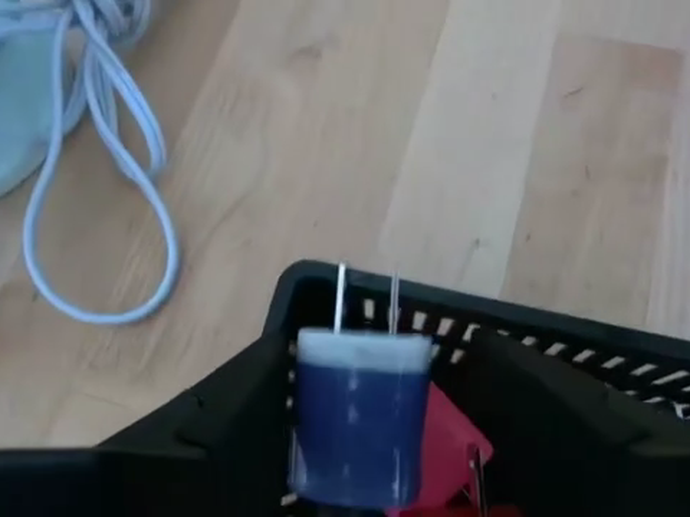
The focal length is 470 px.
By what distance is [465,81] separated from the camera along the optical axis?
19.3cm

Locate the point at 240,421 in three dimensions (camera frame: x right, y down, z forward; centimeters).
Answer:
(-1.5, 2.4, 6.8)

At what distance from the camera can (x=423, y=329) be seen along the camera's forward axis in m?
0.12

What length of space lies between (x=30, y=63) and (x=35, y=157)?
0.04 metres

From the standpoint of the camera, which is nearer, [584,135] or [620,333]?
[620,333]

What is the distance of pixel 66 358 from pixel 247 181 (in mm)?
97

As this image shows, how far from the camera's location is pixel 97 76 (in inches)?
7.24

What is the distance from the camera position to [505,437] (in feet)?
0.29

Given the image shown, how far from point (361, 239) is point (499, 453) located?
0.327 feet

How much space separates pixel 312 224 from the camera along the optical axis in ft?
0.59

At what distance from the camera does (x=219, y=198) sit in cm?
18.8

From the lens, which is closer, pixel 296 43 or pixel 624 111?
pixel 624 111

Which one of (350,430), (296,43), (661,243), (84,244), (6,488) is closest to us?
(6,488)

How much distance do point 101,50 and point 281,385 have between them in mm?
154

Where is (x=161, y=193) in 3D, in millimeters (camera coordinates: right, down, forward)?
(-76, -27, 192)

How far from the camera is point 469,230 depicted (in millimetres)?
173

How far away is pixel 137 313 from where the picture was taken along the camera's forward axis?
16.8 centimetres

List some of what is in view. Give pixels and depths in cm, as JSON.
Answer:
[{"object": "blue charger", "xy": [360, 417], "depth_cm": 9.1}, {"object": "red charger", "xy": [454, 430], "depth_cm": 11.9}]
